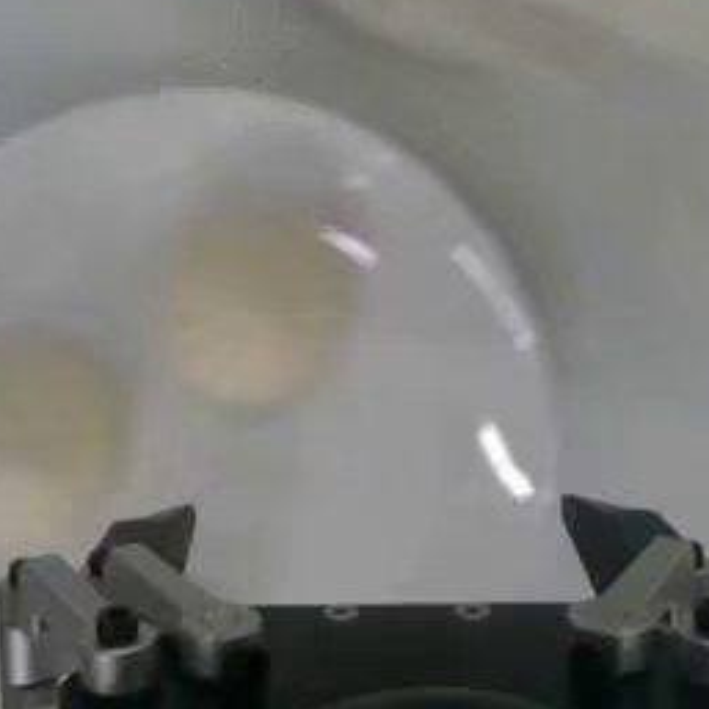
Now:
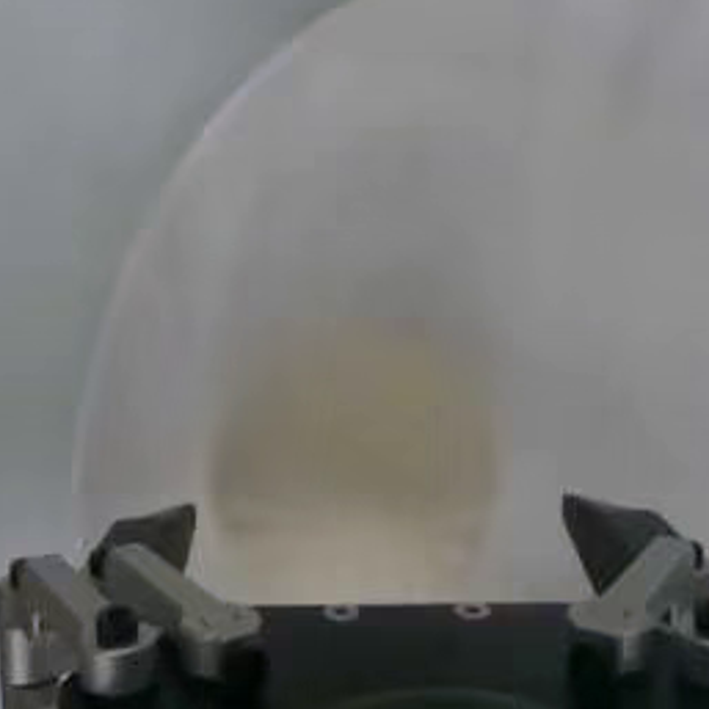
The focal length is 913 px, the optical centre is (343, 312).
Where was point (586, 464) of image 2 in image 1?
[193, 464]
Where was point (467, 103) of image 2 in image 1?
[136, 200]
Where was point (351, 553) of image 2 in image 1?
[7, 508]
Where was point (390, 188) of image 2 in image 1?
[71, 252]
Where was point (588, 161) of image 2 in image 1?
[222, 251]
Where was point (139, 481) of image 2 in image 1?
out of view
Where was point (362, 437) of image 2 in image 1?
[27, 425]
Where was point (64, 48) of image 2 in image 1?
out of view
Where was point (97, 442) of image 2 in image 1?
out of view
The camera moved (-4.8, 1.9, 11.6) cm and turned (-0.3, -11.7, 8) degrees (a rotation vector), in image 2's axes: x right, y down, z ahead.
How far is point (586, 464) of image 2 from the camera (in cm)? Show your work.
Same point in image 1: (193, 464)
Lens distortion: small
Corrected for the turn = (193, 464) rotated by (0.3, 11.7, -8) degrees = (402, 464)
Parallax in x = 402 - 586 = -184 px
Pixels from centre = 402 - 343 = 59 px
Depth = (focal length * move right - pixels from centre * move ahead) / parallax = (913 * (-4.8) - 59 * 11.6) / (-184) = (-4382.4 - 684.4) / (-184) = -5066.8 / (-184) = 27.5 cm
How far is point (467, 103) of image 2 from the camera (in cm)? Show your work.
Same point in image 1: (136, 200)
Lens distortion: small
Corrected for the turn = (136, 200) rotated by (0.3, 11.7, -8) degrees = (312, 214)
Parallax in x = 312 - 467 = -155 px
Pixels from centre = 312 - 343 = -31 px
Depth = (focal length * move right - pixels from centre * move ahead) / parallax = (913 * (-4.8) - (-31) * 11.6) / (-155) = (-4382.4 - (-359.6)) / (-155) = -4022.8 / (-155) = 26.0 cm
